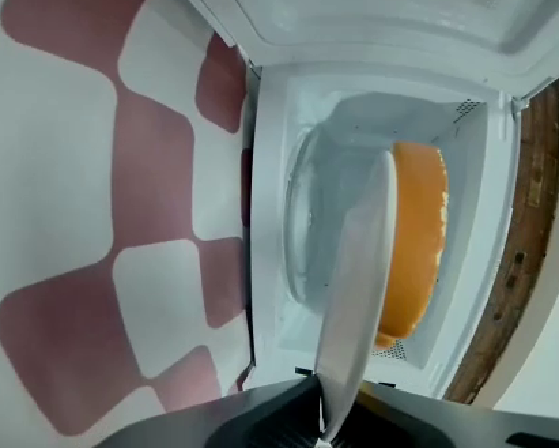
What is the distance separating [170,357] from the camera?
0.121 m

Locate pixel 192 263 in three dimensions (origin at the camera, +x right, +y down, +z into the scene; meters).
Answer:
(-0.065, 0.027, 0.149)

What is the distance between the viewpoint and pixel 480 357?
0.374 metres

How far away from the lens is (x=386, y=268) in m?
0.060

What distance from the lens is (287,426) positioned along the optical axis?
0.197ft

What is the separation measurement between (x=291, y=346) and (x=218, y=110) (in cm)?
23.7

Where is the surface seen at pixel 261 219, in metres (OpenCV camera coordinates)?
(-0.016, -0.004, 0.193)

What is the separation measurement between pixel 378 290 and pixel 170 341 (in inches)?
5.51

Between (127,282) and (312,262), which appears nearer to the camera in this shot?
(127,282)

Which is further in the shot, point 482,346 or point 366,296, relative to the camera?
point 482,346

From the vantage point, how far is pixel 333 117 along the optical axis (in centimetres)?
29.0

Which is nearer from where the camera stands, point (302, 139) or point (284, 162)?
point (284, 162)

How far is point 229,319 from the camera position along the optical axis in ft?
0.617

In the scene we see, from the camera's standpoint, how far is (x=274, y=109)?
0.182m

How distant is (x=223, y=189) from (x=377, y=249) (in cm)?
14.4

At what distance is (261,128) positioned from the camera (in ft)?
0.607

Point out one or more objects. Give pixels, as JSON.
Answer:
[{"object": "food", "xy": [418, 238]}, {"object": "plate", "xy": [359, 279]}]

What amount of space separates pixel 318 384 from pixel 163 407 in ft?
0.394
